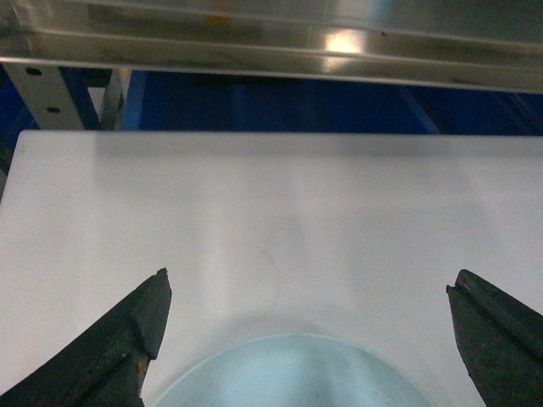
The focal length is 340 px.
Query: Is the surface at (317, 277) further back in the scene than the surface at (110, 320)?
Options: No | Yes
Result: Yes
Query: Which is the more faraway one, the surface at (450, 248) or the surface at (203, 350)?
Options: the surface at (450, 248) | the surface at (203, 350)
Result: the surface at (450, 248)
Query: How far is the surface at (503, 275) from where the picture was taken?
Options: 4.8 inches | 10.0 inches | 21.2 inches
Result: 10.0 inches
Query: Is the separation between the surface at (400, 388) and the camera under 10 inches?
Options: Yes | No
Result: Yes
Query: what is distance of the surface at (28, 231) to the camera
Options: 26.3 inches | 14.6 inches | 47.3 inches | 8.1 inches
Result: 8.1 inches
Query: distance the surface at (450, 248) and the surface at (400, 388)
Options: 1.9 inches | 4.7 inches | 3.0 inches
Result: 4.7 inches
